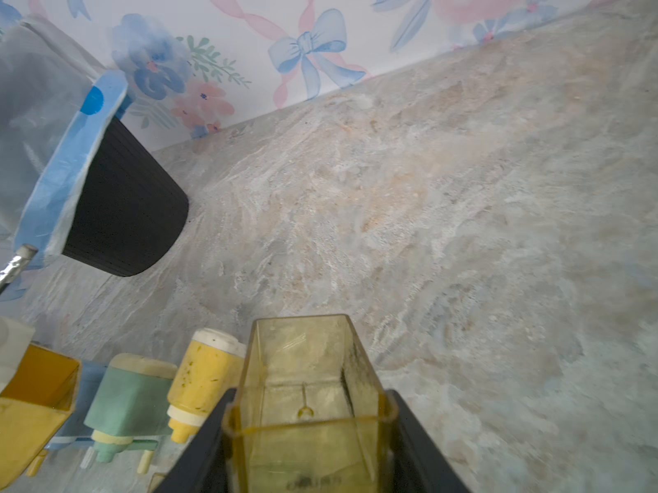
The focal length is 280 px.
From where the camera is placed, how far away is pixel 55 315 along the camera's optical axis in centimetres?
47.6

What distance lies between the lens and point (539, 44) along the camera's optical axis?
0.405m

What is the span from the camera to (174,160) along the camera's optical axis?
1.980 feet

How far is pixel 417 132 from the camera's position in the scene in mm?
402

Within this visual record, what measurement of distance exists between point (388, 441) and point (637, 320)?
0.272m

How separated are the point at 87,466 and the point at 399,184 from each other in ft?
1.606

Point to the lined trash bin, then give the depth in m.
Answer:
[120, 204], 0.374 m

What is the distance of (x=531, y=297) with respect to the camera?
0.841 feet

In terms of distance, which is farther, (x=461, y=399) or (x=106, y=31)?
(x=106, y=31)

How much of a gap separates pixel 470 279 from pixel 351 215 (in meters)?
0.158

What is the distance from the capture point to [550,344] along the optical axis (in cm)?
23.5

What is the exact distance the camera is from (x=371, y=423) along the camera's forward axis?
65 mm

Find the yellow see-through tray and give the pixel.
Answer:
[307, 385]

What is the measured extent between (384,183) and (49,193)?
1.268 ft

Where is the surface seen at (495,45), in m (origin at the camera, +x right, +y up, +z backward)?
(0.255, 0.287, -0.434)

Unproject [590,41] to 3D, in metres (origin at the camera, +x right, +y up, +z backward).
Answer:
(0.342, 0.251, -0.377)

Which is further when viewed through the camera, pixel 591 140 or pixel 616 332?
pixel 591 140

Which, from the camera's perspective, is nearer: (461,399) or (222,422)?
(222,422)

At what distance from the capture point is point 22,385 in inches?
5.94
